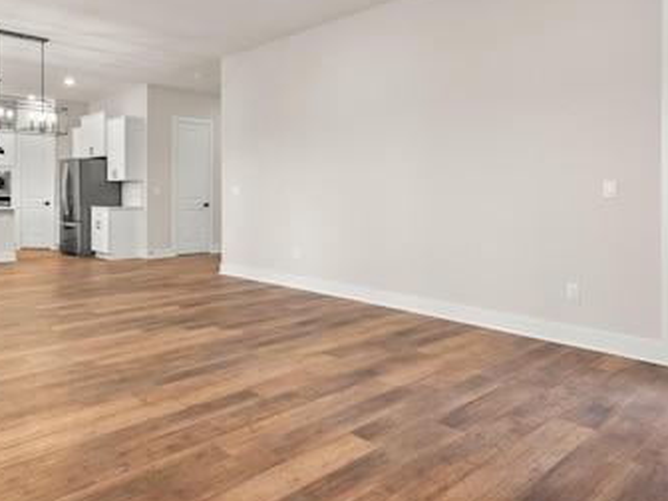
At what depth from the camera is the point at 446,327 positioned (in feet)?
14.8

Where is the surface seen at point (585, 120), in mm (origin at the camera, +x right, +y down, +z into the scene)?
(1743, -948, 3920)

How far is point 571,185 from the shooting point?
4.04 meters

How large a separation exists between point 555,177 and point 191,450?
10.5 feet

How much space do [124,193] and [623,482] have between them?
828 centimetres

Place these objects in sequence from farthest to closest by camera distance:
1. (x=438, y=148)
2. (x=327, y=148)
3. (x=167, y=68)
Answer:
1. (x=167, y=68)
2. (x=327, y=148)
3. (x=438, y=148)

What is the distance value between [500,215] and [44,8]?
15.1ft

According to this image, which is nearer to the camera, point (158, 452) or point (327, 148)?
point (158, 452)

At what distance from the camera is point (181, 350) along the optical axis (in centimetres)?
359

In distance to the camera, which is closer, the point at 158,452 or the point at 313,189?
the point at 158,452

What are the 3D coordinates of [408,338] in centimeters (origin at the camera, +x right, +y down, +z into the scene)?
(52, 63, 412)

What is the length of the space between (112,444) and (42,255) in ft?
25.2

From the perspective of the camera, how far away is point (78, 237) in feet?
28.1

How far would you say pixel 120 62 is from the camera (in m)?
6.68

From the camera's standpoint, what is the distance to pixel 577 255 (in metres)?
4.07

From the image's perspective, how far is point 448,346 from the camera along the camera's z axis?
13.0 feet

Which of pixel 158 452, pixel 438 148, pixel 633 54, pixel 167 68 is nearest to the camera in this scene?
pixel 158 452

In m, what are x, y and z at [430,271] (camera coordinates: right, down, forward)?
(0.82, 0.15, 4.89)

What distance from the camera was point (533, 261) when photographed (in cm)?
428

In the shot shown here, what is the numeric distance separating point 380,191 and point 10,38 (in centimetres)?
460

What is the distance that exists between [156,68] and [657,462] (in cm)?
701

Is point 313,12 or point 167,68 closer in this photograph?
point 313,12

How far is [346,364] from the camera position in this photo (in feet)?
11.4
